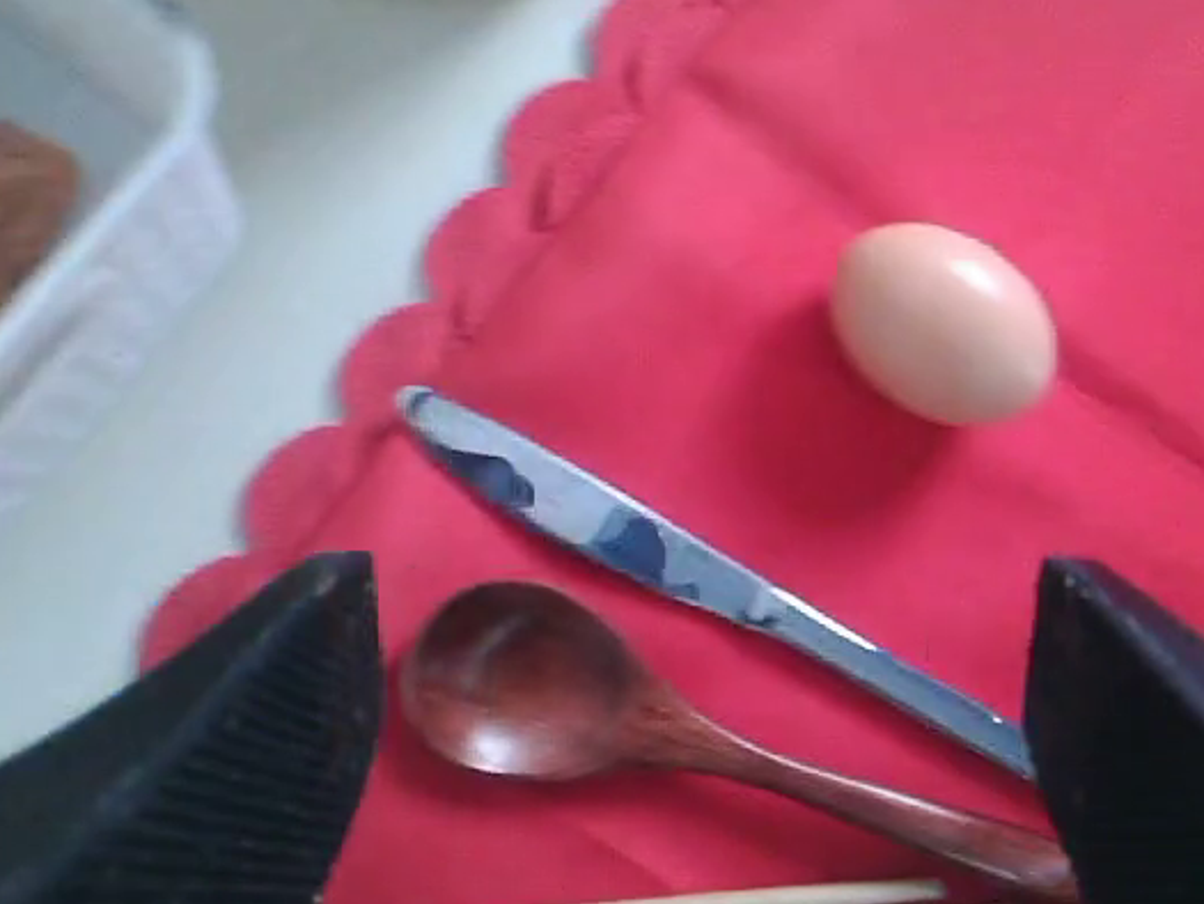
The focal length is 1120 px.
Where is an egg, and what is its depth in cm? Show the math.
Location: (941, 322)
Edge pixels: (857, 239), (1025, 407)
Span in the image = √((1025 - 857)² + (407 - 239)²) = 238 px
Real span ≈ 5.4 cm
Depth = focal length · real span / span in the image = 1120 · 5.4 / 238 = 25.4 cm
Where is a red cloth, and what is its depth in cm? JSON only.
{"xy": [1134, 58], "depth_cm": 31.2}
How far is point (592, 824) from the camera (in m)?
0.255
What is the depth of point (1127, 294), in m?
0.300
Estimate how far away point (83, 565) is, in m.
0.247
